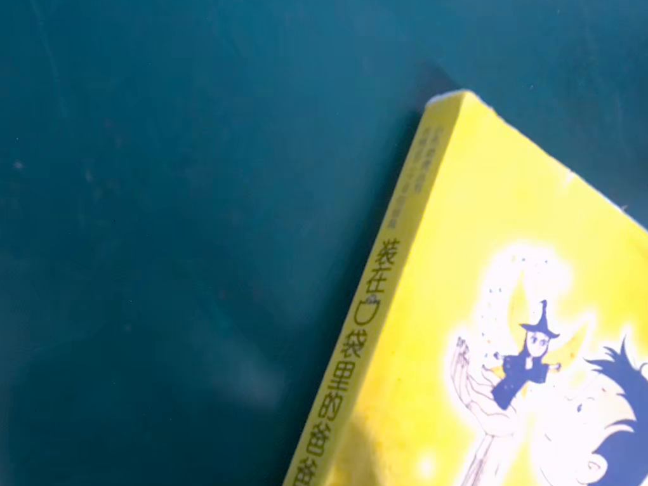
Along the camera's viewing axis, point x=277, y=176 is 98 millimetres out.
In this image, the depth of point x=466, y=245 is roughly 100 millimetres.
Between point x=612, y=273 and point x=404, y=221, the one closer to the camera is point x=404, y=221.
